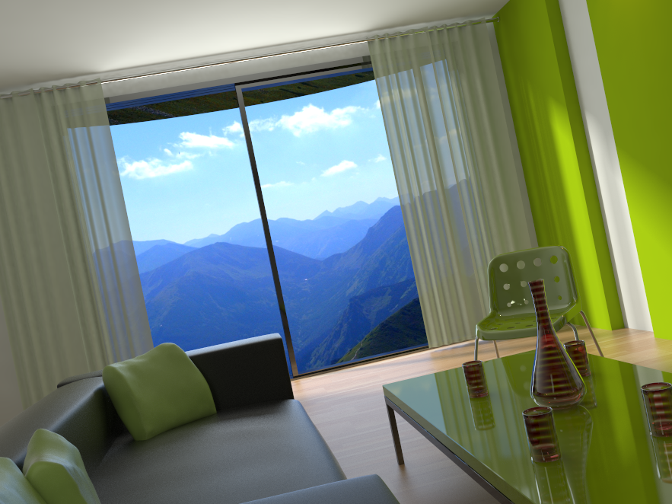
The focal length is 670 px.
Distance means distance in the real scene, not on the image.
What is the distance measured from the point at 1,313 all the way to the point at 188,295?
20.3ft

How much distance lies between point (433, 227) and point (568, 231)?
1039 millimetres

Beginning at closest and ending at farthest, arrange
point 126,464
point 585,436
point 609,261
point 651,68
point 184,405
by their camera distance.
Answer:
point 585,436
point 126,464
point 184,405
point 651,68
point 609,261

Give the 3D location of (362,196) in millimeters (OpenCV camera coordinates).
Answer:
(460, -954, 11663)

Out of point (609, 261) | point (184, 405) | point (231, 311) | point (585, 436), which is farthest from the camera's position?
point (231, 311)

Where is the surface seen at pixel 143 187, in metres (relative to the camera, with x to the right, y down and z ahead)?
(-3.19, -1.07, 11.14)

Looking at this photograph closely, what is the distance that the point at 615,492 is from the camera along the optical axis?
144cm

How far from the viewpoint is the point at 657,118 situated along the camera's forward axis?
3.93m

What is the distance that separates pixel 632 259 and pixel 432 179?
1.65 metres

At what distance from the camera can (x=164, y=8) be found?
4164 millimetres

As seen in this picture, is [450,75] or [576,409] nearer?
[576,409]

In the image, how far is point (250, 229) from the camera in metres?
11.6

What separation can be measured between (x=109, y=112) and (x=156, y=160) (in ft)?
3.51

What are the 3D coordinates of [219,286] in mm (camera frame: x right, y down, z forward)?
(-1973, 586, 11410)

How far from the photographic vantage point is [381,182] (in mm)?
11607

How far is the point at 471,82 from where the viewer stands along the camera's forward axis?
559 centimetres

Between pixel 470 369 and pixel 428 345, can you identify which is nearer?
pixel 470 369

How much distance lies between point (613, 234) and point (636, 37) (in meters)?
1.41

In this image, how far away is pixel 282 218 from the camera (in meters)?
11.6

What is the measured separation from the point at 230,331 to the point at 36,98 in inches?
269

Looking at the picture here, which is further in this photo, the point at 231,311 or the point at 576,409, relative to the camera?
the point at 231,311

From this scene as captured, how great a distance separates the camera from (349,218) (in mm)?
11687

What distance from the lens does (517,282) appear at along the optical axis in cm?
372
